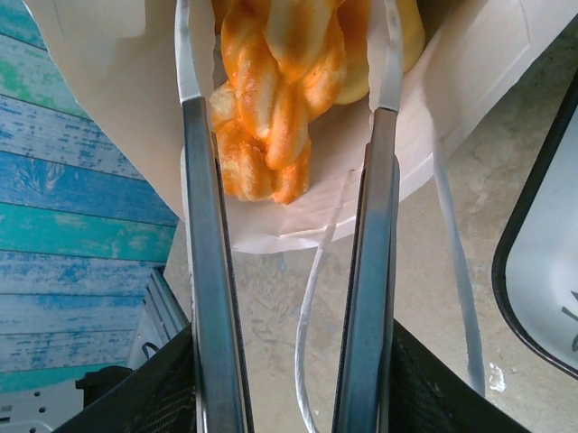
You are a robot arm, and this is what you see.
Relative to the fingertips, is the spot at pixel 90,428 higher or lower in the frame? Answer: Lower.
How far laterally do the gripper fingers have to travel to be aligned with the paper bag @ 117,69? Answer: Left: 8.9cm.
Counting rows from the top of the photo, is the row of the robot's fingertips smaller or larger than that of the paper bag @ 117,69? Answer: Larger.
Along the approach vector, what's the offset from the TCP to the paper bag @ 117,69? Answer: 11.8cm.
